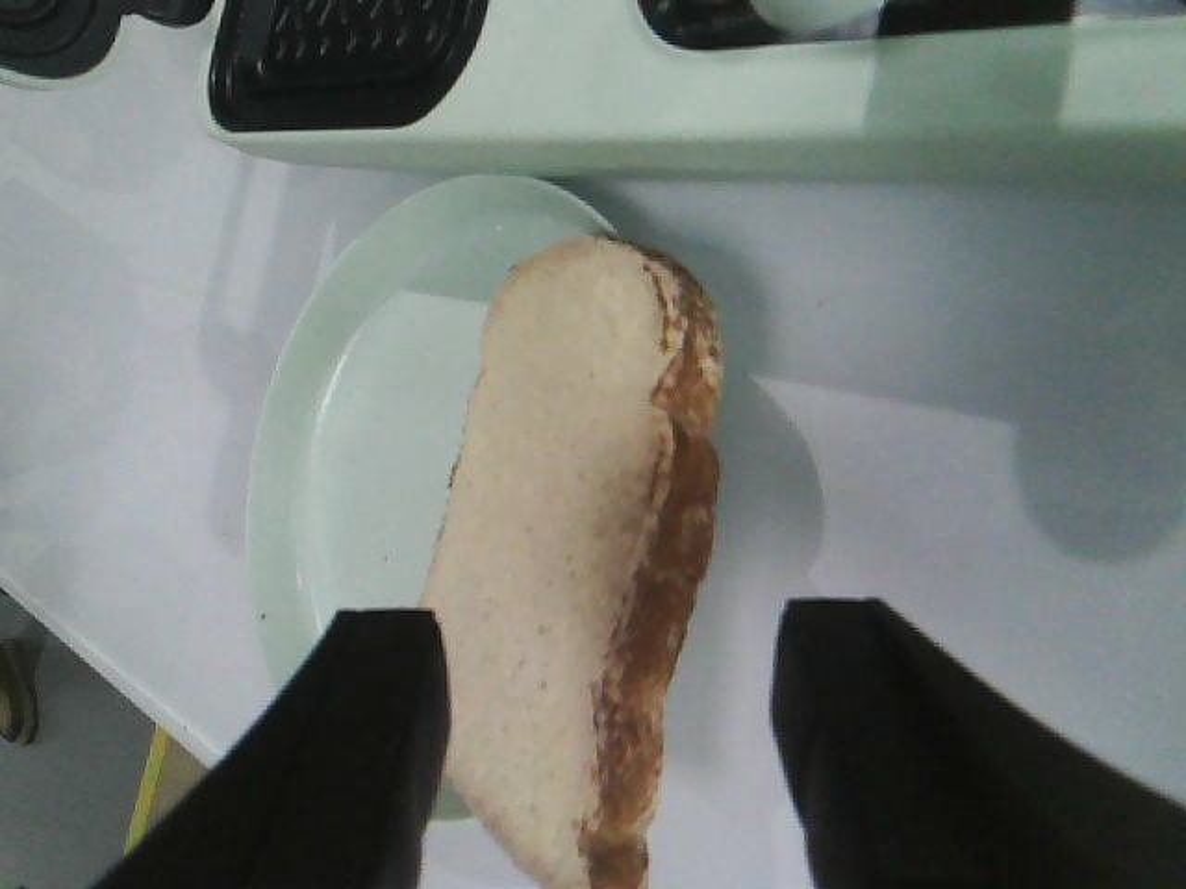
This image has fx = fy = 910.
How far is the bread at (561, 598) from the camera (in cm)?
19.5
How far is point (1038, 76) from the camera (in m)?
0.144
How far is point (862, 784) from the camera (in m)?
0.083
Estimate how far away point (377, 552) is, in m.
0.304
